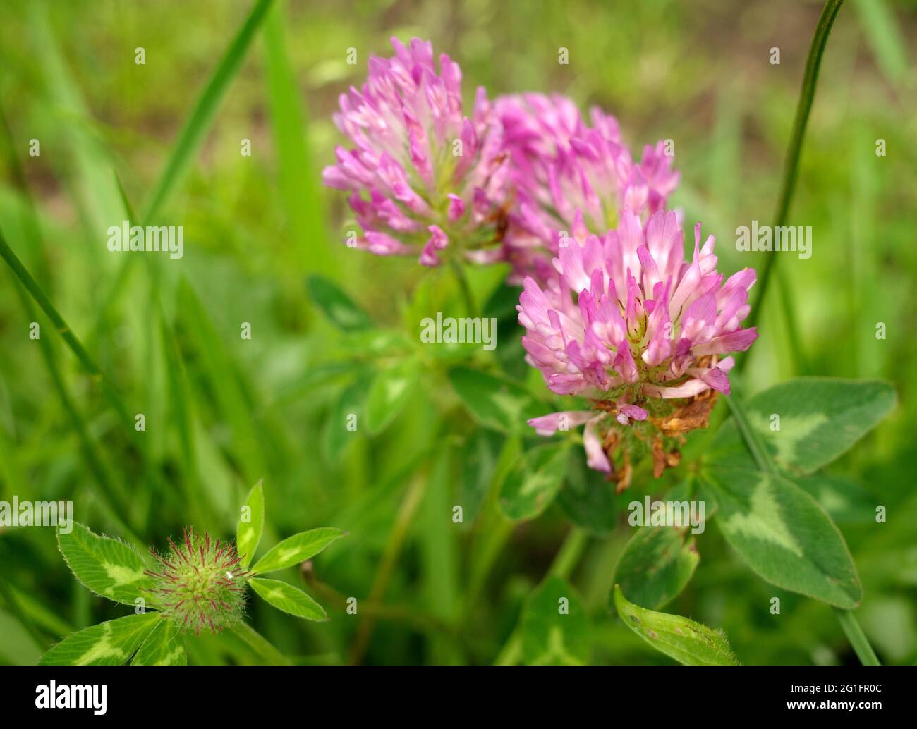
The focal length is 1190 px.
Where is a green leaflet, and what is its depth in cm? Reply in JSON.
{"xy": [807, 421], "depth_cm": 16.0}
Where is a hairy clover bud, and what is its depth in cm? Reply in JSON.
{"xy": [200, 583], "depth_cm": 13.9}
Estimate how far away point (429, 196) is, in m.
0.16
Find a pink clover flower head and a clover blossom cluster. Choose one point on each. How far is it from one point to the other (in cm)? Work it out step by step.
Pink clover flower head: pixel (635, 330), depth: about 14.0 cm
Clover blossom cluster: pixel (551, 244), depth: about 15.6 cm
Gap across the image: about 1.5 cm
Depth gap = 15.6 - 14.0 = 1.6 cm
Total distance = sqrt(gap across the image^2 + depth gap^2) = sqrt(1.5^2 + 1.6^2) = 2.2 cm
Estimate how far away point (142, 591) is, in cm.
14.2
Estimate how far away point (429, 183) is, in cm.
15.4
